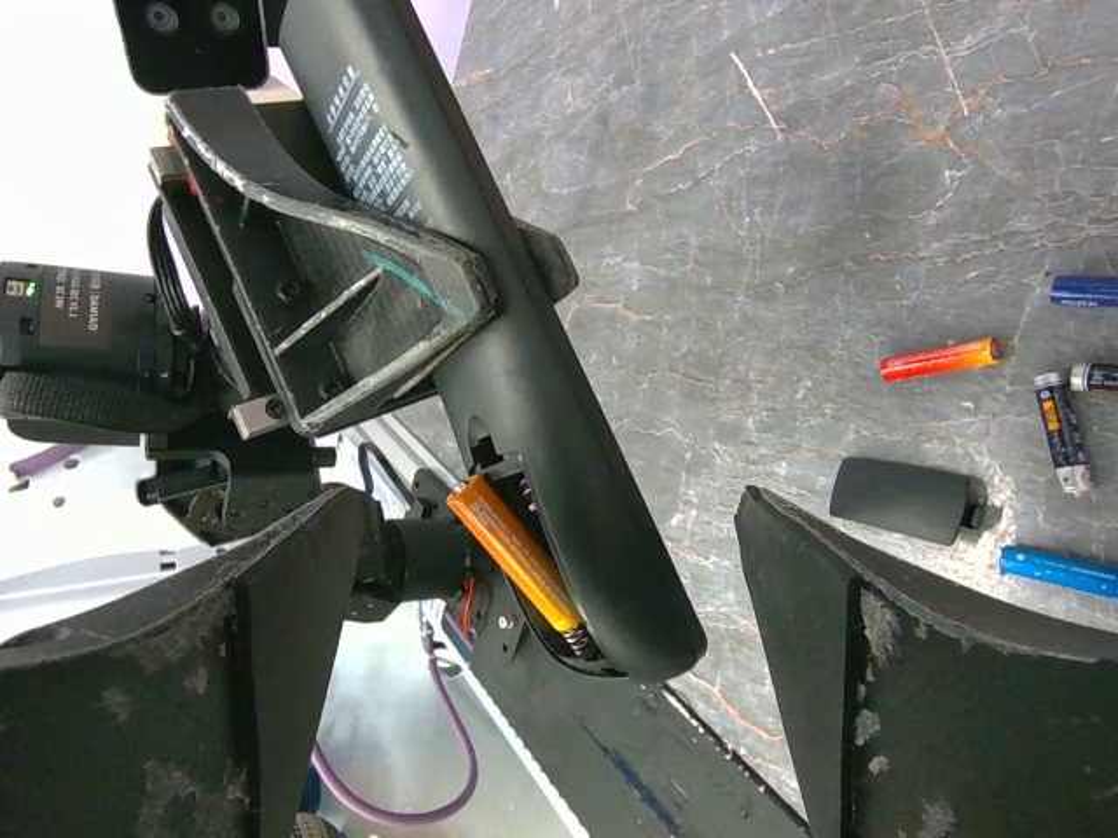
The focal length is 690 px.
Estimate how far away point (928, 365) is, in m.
0.269
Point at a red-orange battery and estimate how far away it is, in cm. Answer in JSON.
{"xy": [975, 353], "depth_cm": 25.4}
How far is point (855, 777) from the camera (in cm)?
9.3
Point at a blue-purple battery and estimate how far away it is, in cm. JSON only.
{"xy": [1089, 292], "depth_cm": 22.8}
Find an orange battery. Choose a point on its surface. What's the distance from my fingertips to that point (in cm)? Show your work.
Where the fingertips would meet: pixel (545, 503), depth ≈ 14.9 cm
Orange battery: pixel (476, 501), depth ≈ 15.5 cm
Forward = object depth - fingertip depth = 15.5 - 14.9 = 0.6 cm
Right of the fingertips ≈ -1.6 cm
Down from the fingertips ≈ 0.0 cm
Straight-line distance = √(forward² + right² + down²) = √(0.6² + (-1.6)² + 0.0²) = 1.7 cm
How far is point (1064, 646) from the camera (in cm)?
6.4
